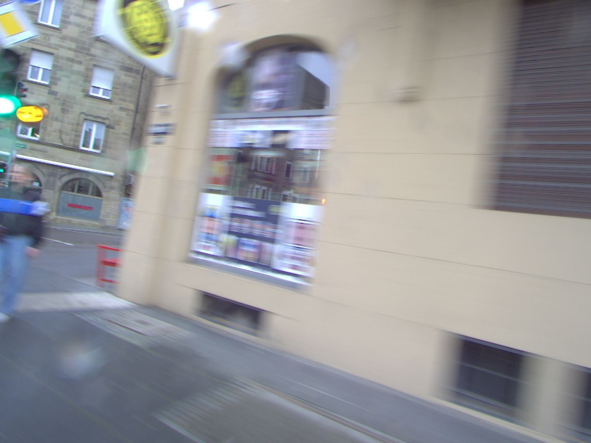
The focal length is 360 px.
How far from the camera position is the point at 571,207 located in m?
3.05

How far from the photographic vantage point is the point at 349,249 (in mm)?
3952

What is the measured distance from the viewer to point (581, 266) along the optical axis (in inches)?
115

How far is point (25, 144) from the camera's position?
23.0 meters

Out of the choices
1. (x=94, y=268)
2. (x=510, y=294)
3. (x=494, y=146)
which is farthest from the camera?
(x=94, y=268)

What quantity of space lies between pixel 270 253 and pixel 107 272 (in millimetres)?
4446

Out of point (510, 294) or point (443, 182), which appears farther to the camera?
point (443, 182)

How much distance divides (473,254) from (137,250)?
4.58 m

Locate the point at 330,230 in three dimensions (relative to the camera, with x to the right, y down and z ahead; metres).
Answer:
(0.39, 0.09, 4.10)

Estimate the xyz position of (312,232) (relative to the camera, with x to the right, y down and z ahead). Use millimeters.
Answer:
(205, 129, 4387)

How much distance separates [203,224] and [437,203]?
3.29 metres

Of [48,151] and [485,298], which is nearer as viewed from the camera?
[485,298]

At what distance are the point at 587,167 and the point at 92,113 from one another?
87.8 feet

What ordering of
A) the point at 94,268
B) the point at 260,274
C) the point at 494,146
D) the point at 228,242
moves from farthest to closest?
the point at 94,268, the point at 228,242, the point at 260,274, the point at 494,146

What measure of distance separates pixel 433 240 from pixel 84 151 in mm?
25352

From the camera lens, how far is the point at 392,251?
370 cm

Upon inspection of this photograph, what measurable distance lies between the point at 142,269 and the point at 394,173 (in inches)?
151

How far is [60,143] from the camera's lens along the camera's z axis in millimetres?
23373

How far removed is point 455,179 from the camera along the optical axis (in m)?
3.50

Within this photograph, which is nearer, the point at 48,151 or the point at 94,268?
the point at 94,268

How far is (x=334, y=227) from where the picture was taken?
4064 millimetres

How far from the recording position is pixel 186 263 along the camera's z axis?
5.34 meters

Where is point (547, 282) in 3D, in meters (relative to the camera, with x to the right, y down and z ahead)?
(2.11, 0.49, 3.02)
